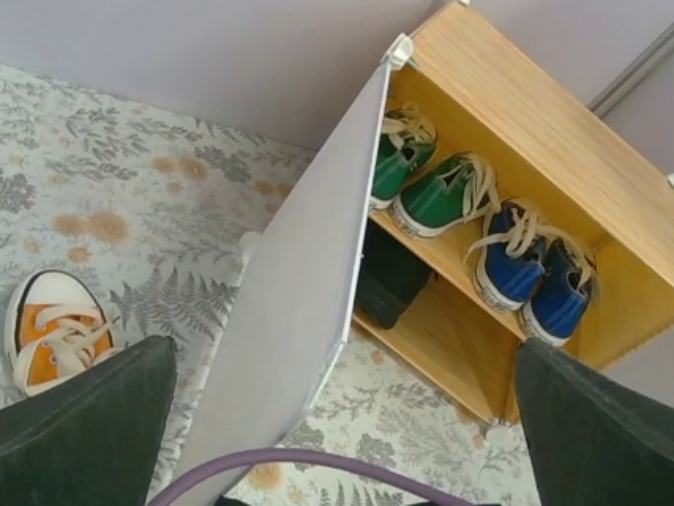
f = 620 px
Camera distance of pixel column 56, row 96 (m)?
About 0.768 m.
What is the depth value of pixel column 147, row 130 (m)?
About 0.822 m.
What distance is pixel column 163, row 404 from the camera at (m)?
About 0.141 m.
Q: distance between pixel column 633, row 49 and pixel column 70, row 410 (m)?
About 1.109 m.
